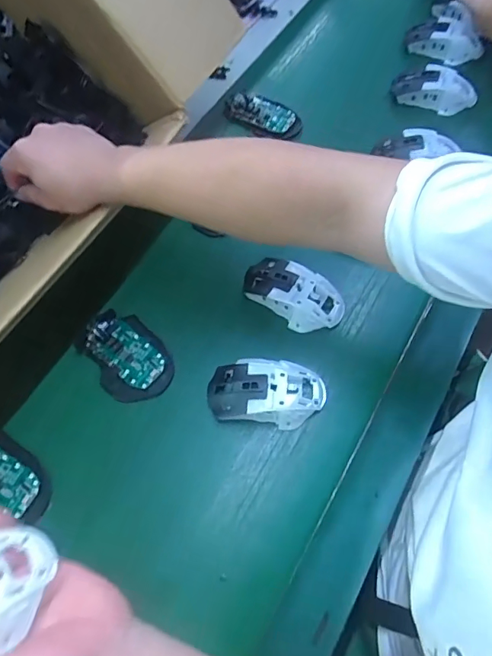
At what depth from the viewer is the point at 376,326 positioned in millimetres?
527

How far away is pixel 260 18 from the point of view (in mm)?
756

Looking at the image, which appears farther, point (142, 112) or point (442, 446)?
point (142, 112)

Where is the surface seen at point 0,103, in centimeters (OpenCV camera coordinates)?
(-27.4, -25.2, 53.1)

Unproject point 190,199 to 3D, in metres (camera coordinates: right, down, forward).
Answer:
(-0.048, -0.112, 0.408)

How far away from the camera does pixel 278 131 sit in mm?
650

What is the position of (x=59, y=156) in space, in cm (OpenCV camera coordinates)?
(-17.1, -15.9, 43.7)

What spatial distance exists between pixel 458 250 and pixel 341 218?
0.310ft

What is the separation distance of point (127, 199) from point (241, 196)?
0.113 metres

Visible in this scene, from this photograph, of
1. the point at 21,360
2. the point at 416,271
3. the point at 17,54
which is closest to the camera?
the point at 416,271

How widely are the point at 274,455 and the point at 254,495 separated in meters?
0.041

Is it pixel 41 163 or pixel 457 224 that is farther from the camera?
pixel 41 163

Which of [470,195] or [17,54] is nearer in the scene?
[470,195]

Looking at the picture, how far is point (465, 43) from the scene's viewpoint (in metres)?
0.650

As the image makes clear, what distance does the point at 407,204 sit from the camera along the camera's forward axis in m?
0.319

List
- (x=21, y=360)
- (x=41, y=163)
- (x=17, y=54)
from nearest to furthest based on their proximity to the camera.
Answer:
(x=41, y=163) < (x=17, y=54) < (x=21, y=360)

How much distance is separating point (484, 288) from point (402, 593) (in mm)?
323

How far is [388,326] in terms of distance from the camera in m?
0.525

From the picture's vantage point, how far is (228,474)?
1.555 feet

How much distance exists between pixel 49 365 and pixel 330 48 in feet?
2.421

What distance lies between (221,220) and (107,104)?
28.0cm

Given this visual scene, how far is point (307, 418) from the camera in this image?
47.4cm

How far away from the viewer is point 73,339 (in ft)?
2.539
